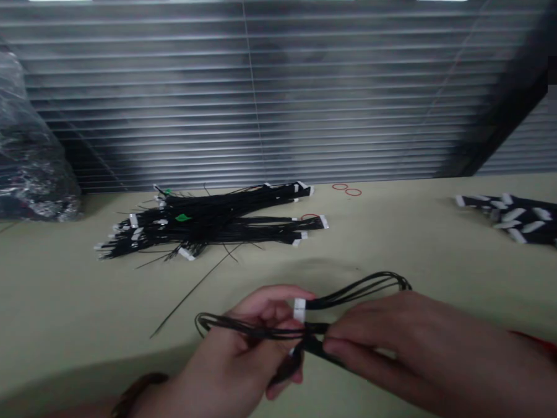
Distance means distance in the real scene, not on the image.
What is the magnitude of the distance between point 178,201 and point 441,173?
0.640 metres

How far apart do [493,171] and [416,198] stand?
0.303 meters

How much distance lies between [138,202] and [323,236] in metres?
0.415

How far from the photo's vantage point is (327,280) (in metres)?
0.250

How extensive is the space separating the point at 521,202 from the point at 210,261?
519 mm

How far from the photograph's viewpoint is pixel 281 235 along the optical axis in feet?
1.049

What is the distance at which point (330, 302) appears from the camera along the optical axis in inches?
6.21

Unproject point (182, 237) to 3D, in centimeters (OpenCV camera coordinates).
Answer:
(-15.6, 6.0, 31.7)

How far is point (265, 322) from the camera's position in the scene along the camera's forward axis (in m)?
0.174

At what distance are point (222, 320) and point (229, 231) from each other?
7.58 inches

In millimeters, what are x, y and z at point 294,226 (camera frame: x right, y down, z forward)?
(27, 39, 332)

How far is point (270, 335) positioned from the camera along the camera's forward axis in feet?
0.457

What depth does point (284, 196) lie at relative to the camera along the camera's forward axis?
1.393 ft

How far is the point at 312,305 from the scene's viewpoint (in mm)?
158

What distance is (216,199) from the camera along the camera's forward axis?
40.4 centimetres

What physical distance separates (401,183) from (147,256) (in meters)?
0.571

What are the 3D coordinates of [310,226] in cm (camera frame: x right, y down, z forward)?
(5.5, 3.9, 33.7)

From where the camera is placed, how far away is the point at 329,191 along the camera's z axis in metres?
0.462
